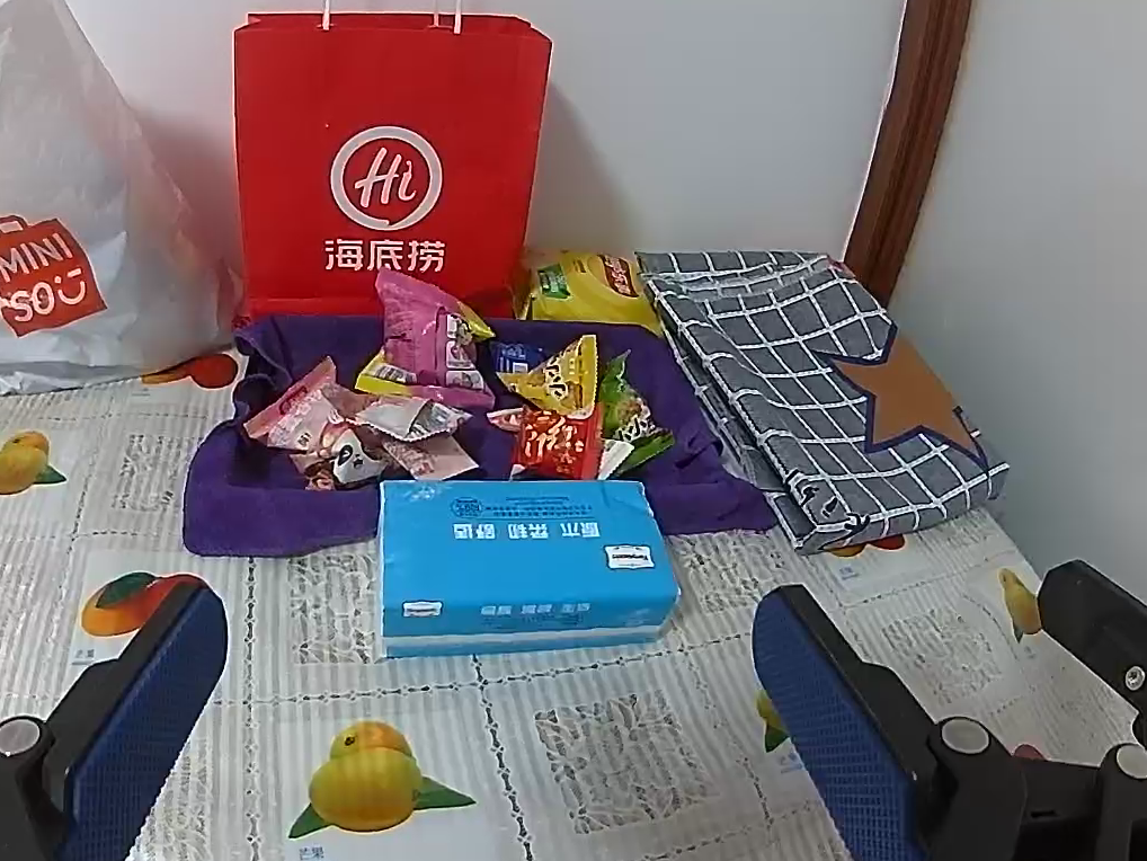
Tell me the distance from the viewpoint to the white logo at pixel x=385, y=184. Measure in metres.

About 0.505 m.

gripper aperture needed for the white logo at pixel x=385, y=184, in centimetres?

About 8.6 cm.

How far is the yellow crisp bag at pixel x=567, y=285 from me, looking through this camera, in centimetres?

About 62.3 cm.

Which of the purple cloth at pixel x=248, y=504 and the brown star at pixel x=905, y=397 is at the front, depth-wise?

The purple cloth.

